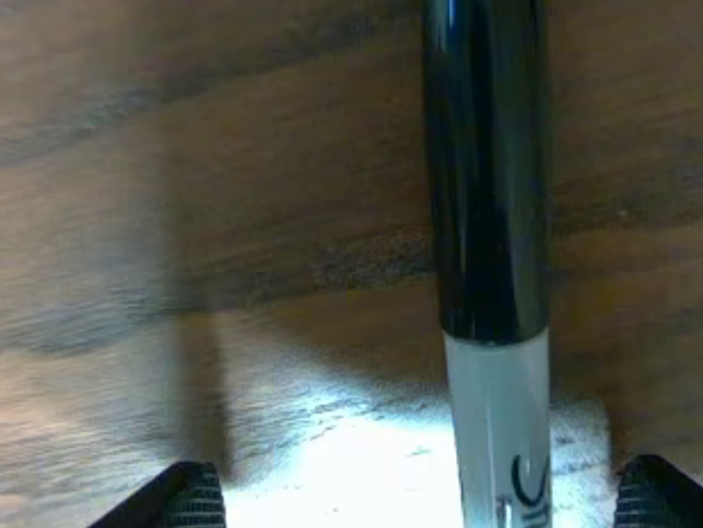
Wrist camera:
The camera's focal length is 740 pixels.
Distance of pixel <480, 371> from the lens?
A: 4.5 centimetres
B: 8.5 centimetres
B
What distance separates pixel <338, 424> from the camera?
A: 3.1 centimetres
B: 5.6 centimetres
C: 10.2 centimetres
C
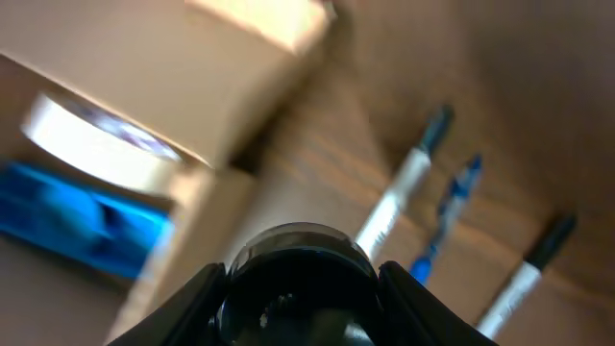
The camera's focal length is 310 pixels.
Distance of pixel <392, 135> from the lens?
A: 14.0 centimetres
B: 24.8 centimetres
B
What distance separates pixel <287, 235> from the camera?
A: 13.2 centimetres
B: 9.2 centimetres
B
